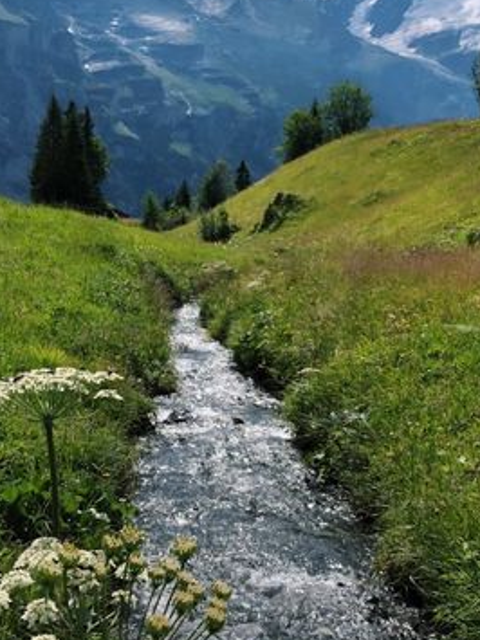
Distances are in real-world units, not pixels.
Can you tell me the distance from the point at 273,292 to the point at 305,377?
935cm

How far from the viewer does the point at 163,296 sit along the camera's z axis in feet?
94.1

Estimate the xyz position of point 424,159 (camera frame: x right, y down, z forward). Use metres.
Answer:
(14.10, -12.34, 57.57)

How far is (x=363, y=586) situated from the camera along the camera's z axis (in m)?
10.0

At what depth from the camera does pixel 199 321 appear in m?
28.5

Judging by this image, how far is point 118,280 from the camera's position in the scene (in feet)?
84.6

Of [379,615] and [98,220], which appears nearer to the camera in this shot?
[379,615]

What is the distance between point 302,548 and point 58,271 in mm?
15010

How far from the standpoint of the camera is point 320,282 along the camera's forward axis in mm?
24993

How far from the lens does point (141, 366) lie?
60.6ft

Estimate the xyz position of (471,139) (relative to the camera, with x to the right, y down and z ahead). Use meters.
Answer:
(17.51, -13.72, 57.13)

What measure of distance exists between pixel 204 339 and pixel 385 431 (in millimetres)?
12573

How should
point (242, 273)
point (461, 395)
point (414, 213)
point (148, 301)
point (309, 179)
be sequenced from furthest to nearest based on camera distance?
point (309, 179) → point (414, 213) → point (242, 273) → point (148, 301) → point (461, 395)

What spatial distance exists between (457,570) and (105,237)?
25.9 meters

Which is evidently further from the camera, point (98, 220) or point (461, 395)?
point (98, 220)

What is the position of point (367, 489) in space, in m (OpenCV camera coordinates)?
(2.00, 2.67, 12.11)

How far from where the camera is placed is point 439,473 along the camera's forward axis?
1104 cm

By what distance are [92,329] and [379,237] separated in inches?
959

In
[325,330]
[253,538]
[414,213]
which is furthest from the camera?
[414,213]

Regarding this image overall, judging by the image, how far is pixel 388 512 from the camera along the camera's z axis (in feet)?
36.0

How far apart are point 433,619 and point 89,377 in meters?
6.14

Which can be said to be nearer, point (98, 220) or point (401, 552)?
point (401, 552)

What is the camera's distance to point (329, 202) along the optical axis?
193 feet
